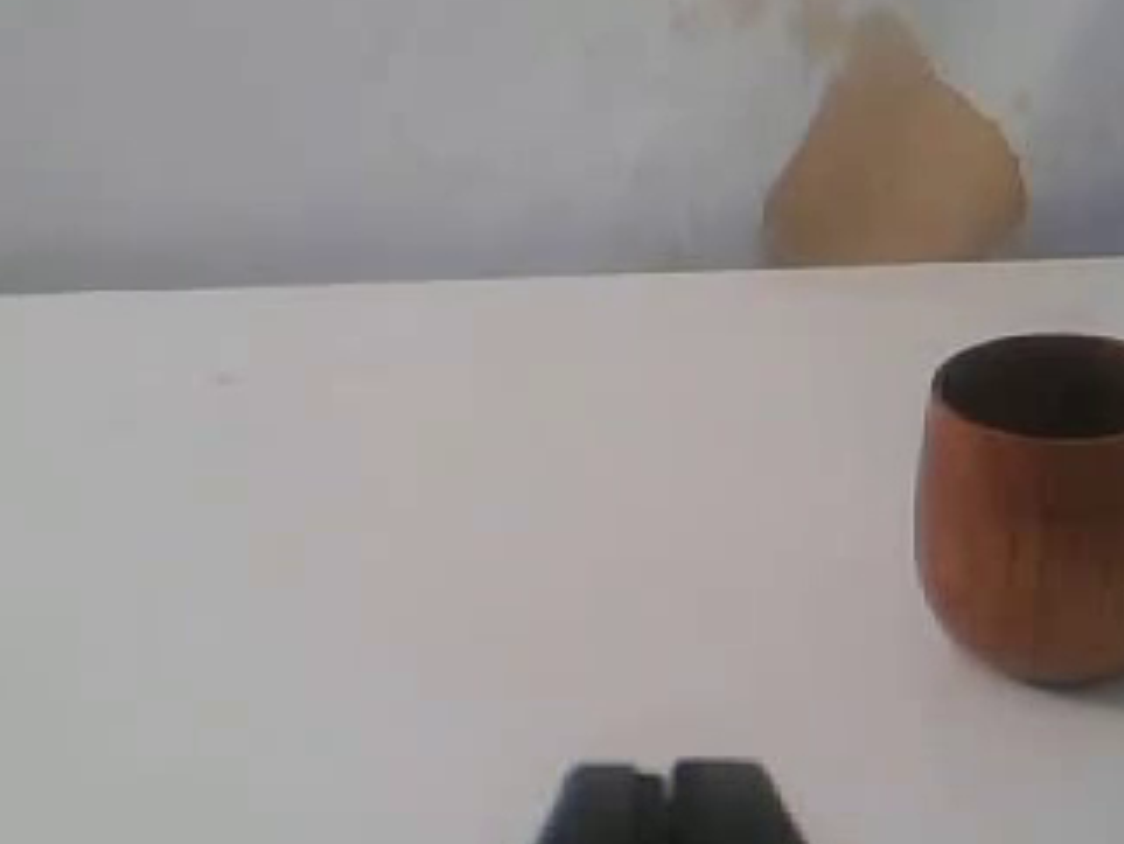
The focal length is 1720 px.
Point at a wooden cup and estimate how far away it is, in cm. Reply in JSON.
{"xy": [1055, 502], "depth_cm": 41.4}
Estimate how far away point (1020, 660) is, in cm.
43.7
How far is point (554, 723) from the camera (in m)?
0.451
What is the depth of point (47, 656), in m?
0.494
